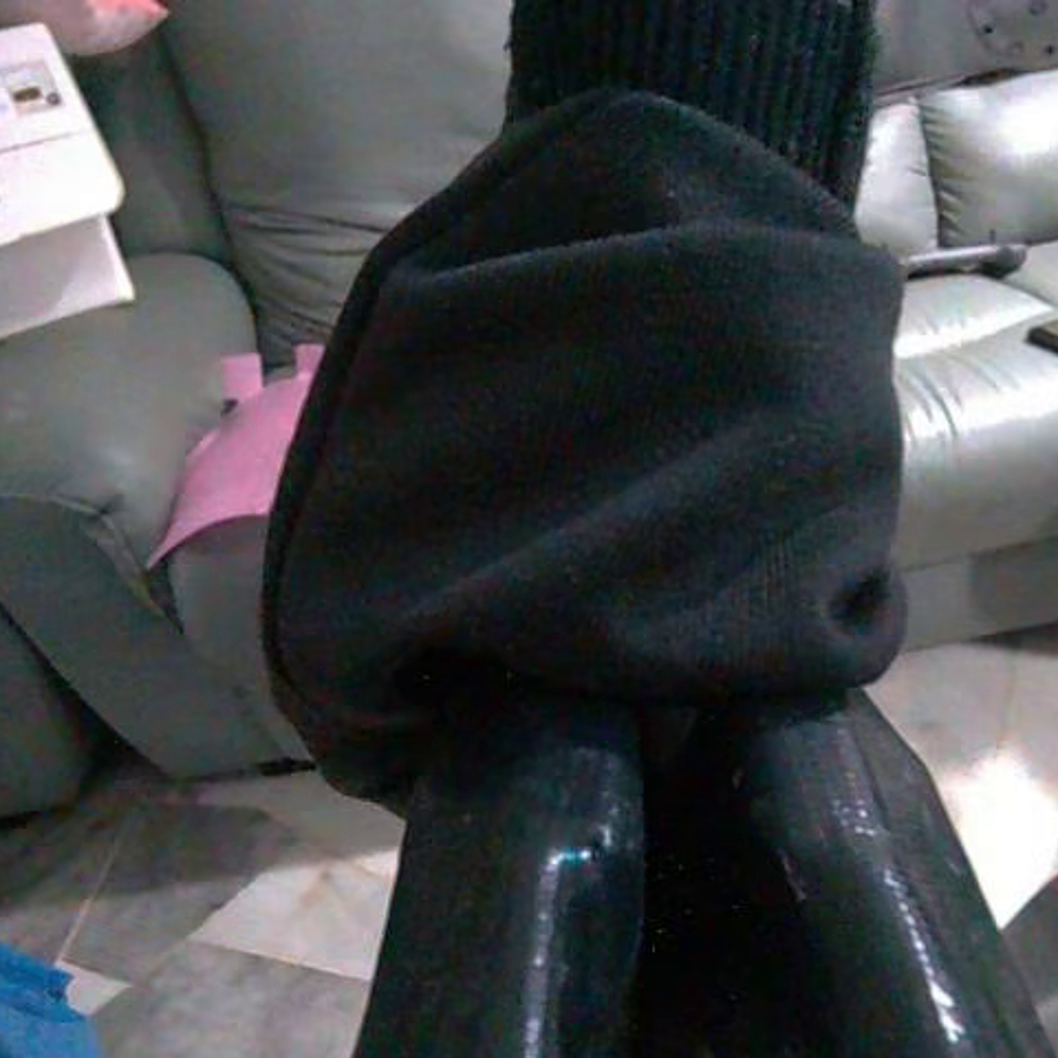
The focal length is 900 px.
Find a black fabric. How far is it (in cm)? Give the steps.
Position in the image: (596, 461)
Opposite edges: (580, 98), (584, 695)
Apparent size = sqrt((584 - 580)^2 + (695 - 98)^2) = 597 px
True size ≈ 4.6 cm
Distance = focal length * true size / apparent size = 900 * 4.6 / 597 = 6.9 cm
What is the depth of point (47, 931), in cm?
96.7
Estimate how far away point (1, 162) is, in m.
0.894
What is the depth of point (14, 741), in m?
0.953
